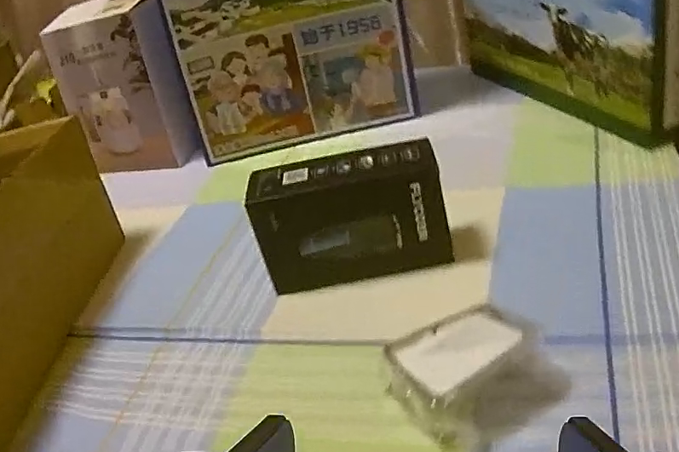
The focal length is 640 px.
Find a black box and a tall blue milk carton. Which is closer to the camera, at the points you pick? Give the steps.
Black box: pixel (352, 216), depth ≈ 41.5 cm
Tall blue milk carton: pixel (275, 12), depth ≈ 54.8 cm
Depths: 41.5 < 54.8
Closer: black box
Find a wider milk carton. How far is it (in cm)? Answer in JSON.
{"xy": [590, 12], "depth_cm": 51.1}
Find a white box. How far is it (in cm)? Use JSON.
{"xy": [109, 88], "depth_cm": 58.7}
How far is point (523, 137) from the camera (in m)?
0.58
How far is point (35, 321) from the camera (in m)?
0.40
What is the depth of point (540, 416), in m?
0.33
